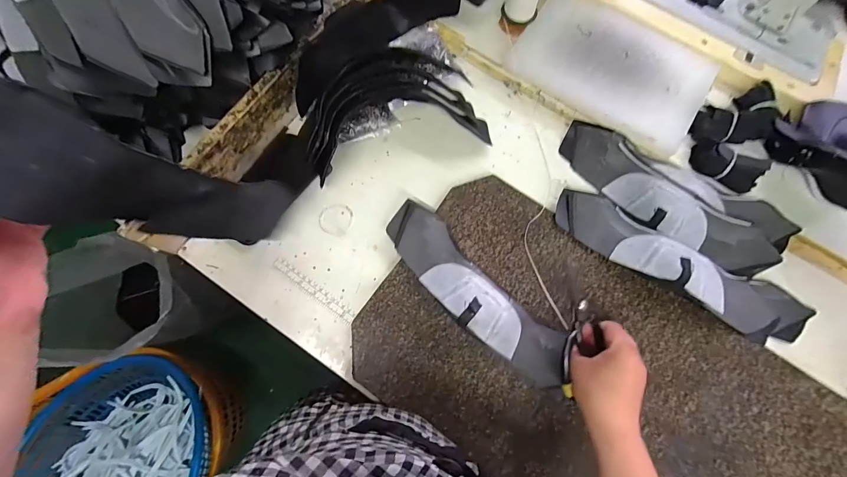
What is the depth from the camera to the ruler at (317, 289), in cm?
49.5
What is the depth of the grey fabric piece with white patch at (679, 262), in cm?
47.0
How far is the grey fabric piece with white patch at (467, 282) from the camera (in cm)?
46.5
